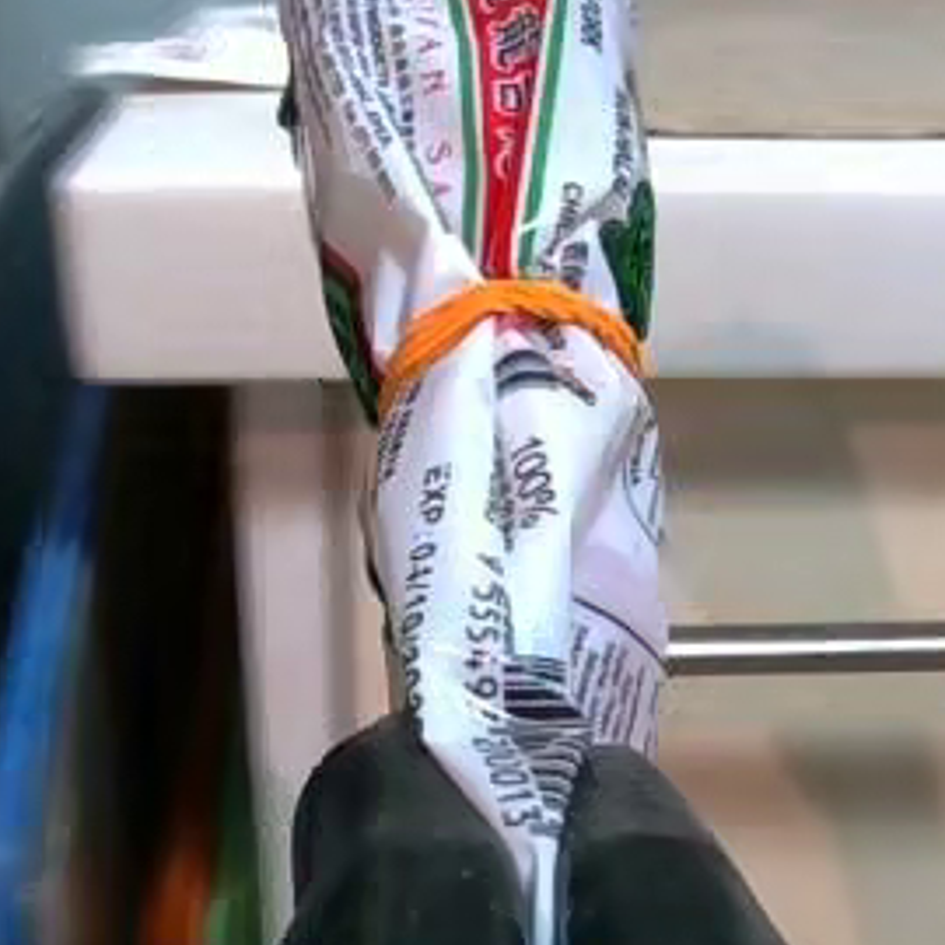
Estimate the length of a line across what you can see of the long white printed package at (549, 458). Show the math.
Actual size ≈ 2.6 cm
Endpoints: (370, 479), (655, 446)
Apparent size = √((655 − 370)² + (479 − 446)²) = 287 px
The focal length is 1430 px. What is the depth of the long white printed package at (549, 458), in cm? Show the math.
Distance from the camera = focal length × actual size ÷ apparent size = 1430 × 2.6 ÷ 287 = 13.0 cm
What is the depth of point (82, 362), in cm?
27.0
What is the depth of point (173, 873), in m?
0.38
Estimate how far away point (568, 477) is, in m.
0.11
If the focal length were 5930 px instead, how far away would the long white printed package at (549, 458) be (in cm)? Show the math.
Distance from the camera = focal length × actual size ÷ apparent size = 5930 × 2.6 ÷ 287 = 53.7 cm
